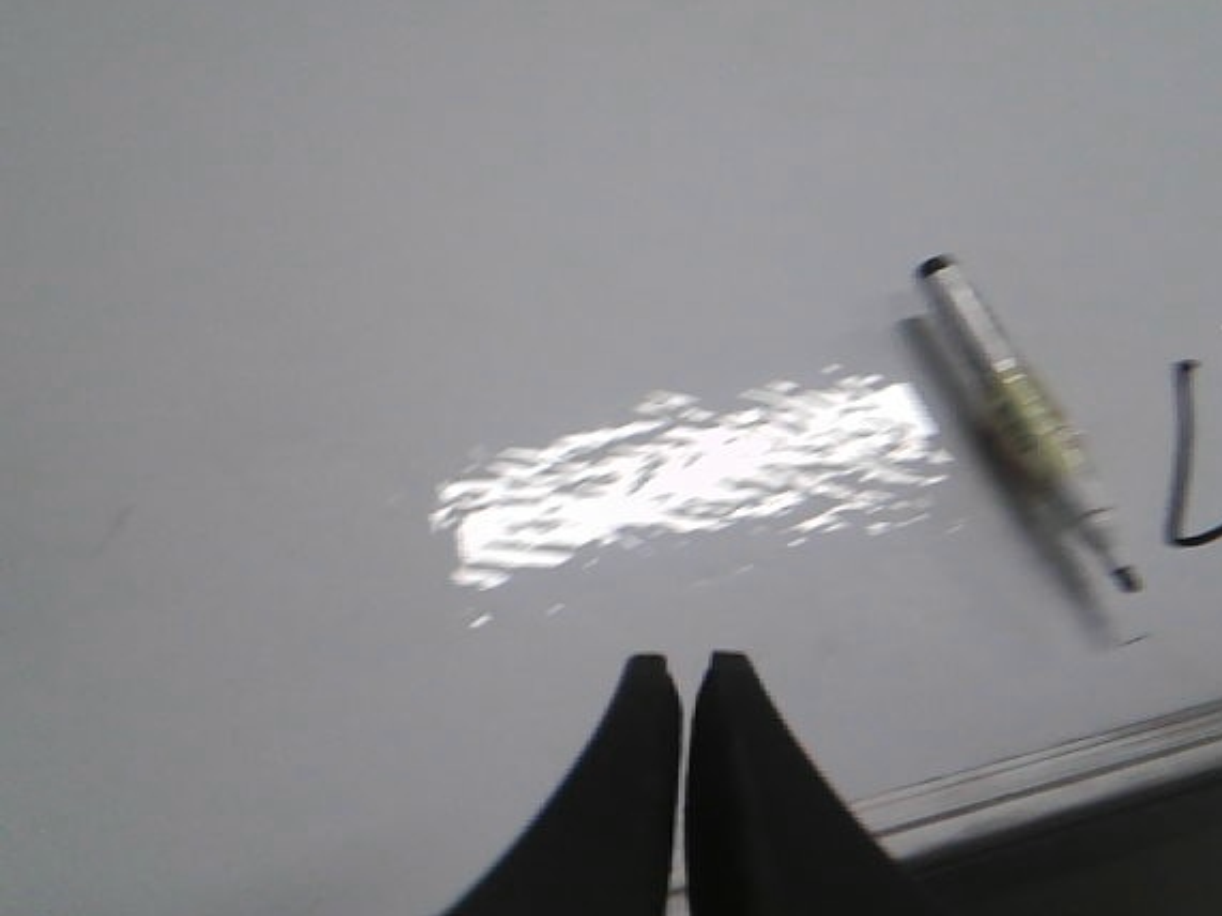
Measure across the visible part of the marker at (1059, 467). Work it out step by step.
Physical span ~ 12.8 cm
Endpoints: (916, 270), (1140, 579)
Span in the image = sqrt((1140 - 916)**2 + (579 - 270)**2) = 382 px
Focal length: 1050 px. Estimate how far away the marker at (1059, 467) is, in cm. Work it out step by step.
Distance from the camera = focal length * physical span / span in the image = 1050 * 12.8 / 382 = 35.2 cm
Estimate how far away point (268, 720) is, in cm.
28.3
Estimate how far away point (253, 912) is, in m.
0.26
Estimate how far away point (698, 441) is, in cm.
34.5
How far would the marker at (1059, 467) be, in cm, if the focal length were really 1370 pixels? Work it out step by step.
Distance from the camera = focal length * physical span / span in the image = 1370 * 12.8 / 382 = 45.9 cm
